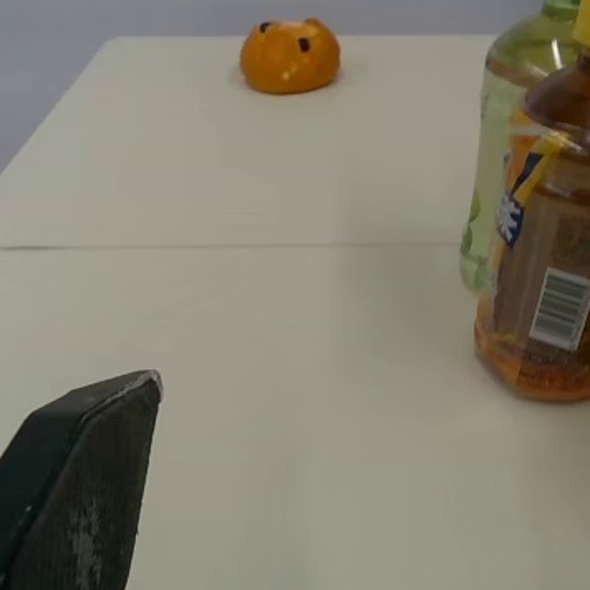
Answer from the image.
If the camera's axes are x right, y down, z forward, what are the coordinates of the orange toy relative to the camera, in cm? [-3.3, -22.1, 52.6]
